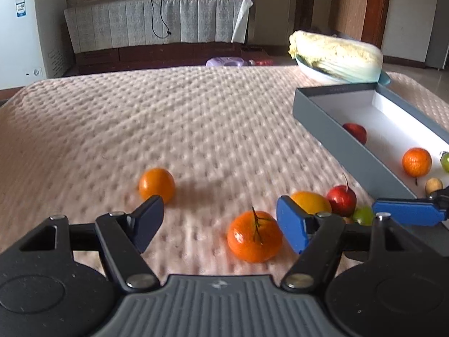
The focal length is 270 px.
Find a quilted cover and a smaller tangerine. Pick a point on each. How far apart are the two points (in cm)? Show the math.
Quilted cover: pixel (185, 128), depth ≈ 34.1 cm
Smaller tangerine: pixel (156, 184), depth ≈ 22.2 cm
Gap in the image plane ≈ 5.2 cm
Depth gap = 34.1 − 22.2 = 11.9 cm
Total distance = √(gap in the image plane² + depth gap²) = √(5.2² + 11.9²) = 13.0 cm
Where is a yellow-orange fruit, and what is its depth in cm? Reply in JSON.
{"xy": [311, 202], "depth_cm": 20.2}
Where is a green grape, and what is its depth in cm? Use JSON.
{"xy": [364, 216], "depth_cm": 19.6}
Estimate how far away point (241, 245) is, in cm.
17.7
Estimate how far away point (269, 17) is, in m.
2.030
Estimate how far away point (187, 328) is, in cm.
4.3
